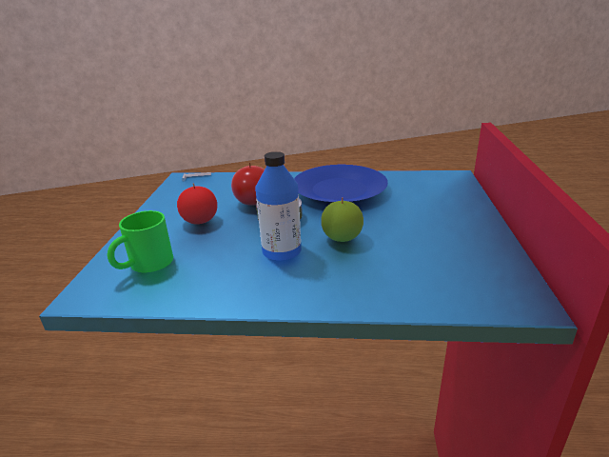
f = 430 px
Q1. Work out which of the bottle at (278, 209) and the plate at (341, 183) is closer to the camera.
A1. The bottle

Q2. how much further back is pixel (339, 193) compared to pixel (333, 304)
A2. Approx. 12.1 inches

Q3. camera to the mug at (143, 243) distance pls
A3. Approx. 26.0 inches

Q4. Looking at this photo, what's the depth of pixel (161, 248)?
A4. Approx. 26.8 inches

